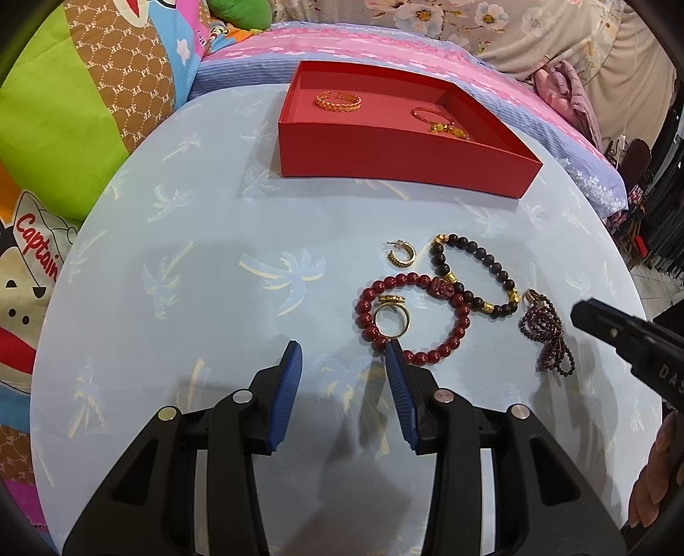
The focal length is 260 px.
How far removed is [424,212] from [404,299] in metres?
0.083

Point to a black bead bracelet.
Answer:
(474, 273)

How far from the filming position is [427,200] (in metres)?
0.196

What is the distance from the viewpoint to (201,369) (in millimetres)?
115

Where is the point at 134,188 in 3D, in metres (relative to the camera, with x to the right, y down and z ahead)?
(-0.194, -0.083, 0.178)

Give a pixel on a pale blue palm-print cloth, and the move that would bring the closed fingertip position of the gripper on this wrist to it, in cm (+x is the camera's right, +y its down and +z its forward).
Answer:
(213, 278), offset (-7.5, -3.5, 1.2)

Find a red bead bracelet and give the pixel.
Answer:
(417,318)

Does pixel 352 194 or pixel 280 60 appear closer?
pixel 352 194

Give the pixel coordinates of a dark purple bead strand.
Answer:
(547,338)

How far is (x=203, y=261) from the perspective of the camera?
5.80 inches

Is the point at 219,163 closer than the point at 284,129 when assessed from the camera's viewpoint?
No

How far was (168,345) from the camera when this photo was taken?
0.385 ft

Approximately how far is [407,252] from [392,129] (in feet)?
0.286

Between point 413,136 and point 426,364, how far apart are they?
152 millimetres

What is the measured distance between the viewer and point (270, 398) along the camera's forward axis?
77 millimetres

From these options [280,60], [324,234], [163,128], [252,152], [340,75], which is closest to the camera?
[324,234]

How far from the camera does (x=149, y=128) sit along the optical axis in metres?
0.236

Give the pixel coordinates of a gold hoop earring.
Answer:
(402, 254)

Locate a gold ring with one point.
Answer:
[391, 314]

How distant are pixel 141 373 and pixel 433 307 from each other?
173mm

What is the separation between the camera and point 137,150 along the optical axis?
21.2cm

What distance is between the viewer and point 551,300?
0.160 metres

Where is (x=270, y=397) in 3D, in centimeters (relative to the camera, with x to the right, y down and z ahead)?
(-2.3, 3.9, 7.7)
